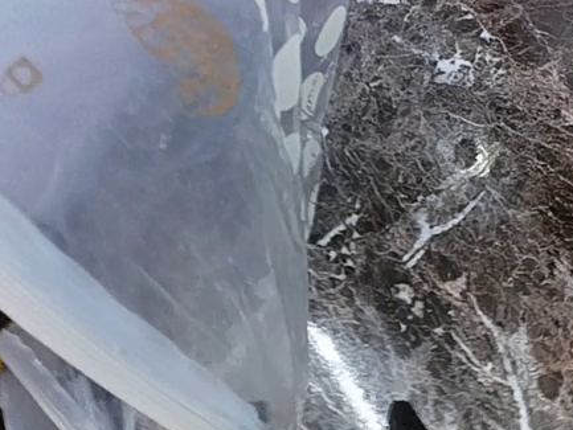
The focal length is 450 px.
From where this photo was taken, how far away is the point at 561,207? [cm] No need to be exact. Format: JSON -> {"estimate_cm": 23}
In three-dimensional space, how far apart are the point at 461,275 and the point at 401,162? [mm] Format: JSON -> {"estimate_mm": 90}
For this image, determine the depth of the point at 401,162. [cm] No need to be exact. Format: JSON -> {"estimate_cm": 31}
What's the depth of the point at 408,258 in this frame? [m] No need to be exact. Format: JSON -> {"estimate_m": 0.29}
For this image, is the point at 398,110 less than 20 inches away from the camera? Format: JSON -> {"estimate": true}
